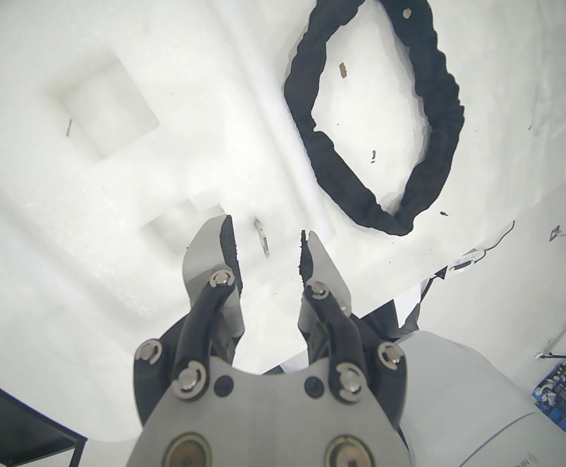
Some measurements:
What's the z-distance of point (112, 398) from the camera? 23.6 centimetres
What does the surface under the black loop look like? White with scattered small debris
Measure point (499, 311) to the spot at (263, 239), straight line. 275.8 centimetres
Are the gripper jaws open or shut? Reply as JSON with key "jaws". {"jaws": "open"}
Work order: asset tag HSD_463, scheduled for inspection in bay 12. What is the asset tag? HSD_463
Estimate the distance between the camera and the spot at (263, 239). 20.7 centimetres
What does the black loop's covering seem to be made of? Fabric
